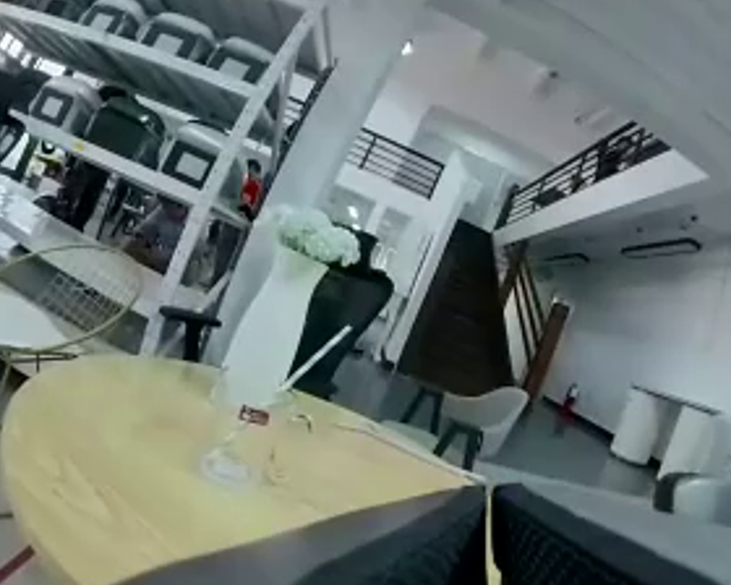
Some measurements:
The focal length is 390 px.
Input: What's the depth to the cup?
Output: Around 0.40 m
